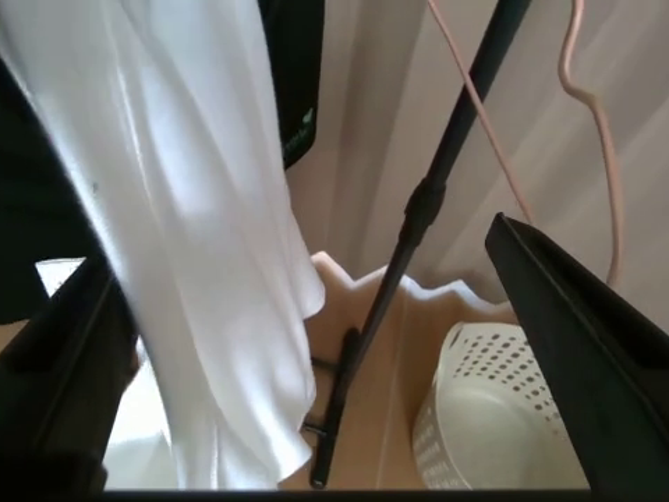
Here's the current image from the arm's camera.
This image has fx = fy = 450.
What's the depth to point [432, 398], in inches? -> Roughly 36 in.
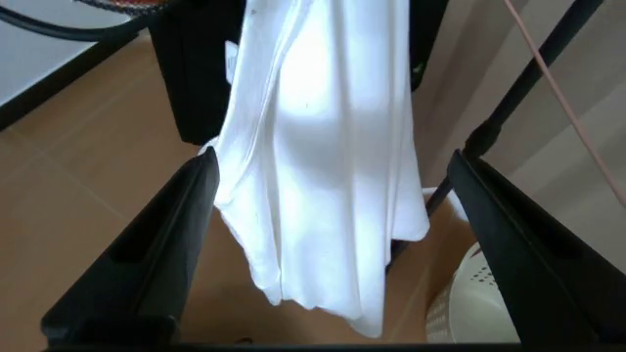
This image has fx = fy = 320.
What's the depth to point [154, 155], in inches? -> Roughly 57 in.
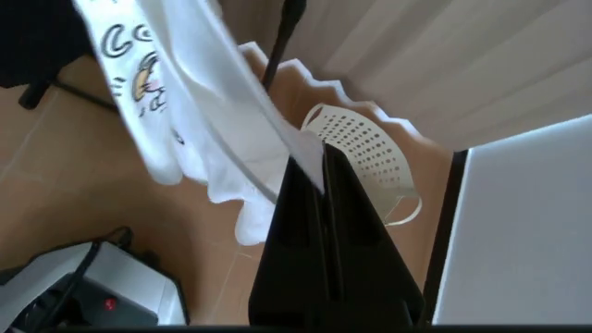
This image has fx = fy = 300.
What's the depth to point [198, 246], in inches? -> Roughly 45 in.
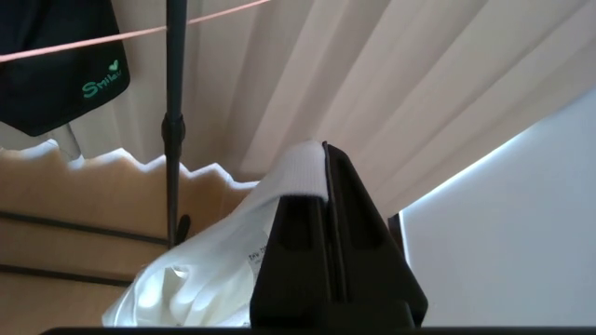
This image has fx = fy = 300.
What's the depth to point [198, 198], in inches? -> Roughly 51 in.
